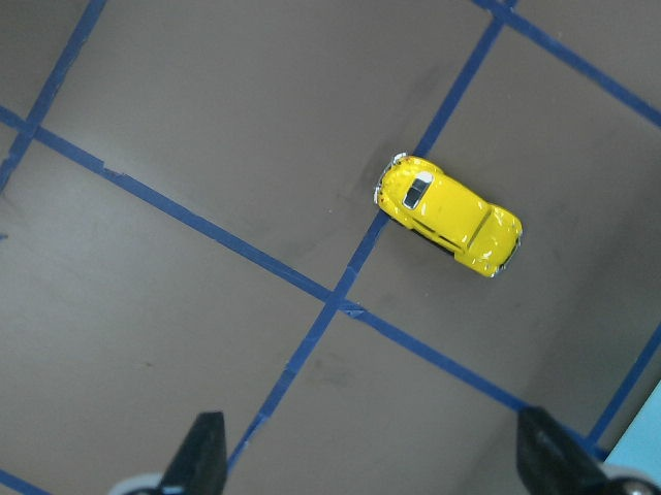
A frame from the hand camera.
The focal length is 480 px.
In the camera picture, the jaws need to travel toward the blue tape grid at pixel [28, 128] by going up.
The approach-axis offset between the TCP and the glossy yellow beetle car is 17 cm.
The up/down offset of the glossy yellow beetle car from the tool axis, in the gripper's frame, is 7 cm up.
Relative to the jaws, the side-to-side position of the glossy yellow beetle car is 5 cm to the right.
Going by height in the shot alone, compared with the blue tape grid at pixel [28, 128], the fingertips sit lower.
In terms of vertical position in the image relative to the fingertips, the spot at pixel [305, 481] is further down.
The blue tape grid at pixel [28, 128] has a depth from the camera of 33 cm.
